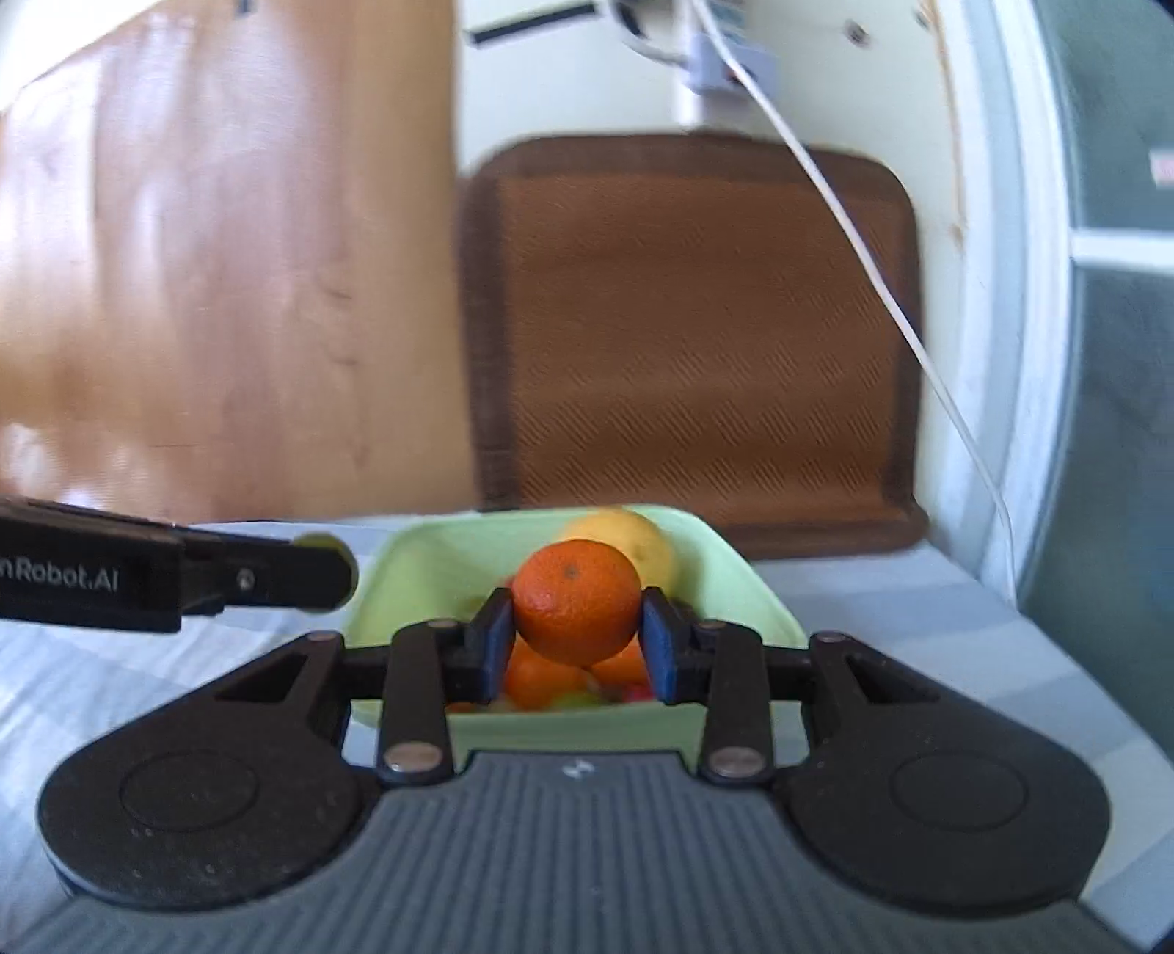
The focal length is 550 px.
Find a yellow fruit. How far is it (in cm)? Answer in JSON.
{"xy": [633, 534], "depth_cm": 26.4}
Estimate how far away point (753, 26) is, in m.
0.326
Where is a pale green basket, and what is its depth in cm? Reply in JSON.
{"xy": [442, 568], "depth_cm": 30.0}
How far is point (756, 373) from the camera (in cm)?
40.2
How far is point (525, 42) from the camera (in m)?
0.338
